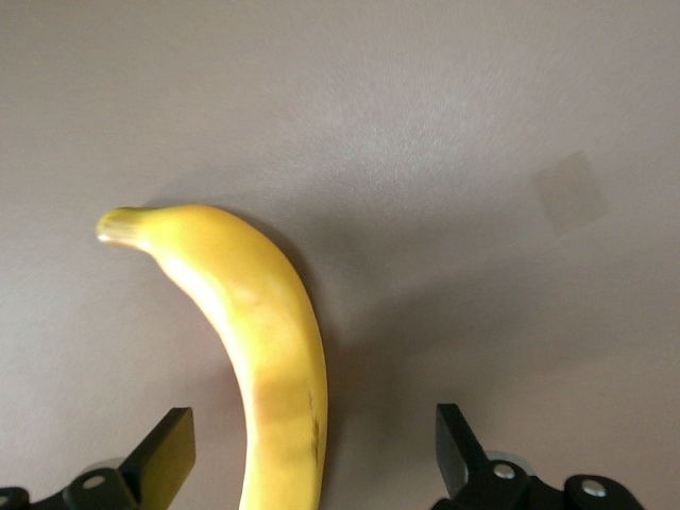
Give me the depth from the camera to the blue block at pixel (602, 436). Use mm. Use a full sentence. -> This image doesn't seem to have a blue block in it.
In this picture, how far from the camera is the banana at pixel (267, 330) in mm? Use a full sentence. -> The camera is separated from the banana at pixel (267, 330) by 163 mm.
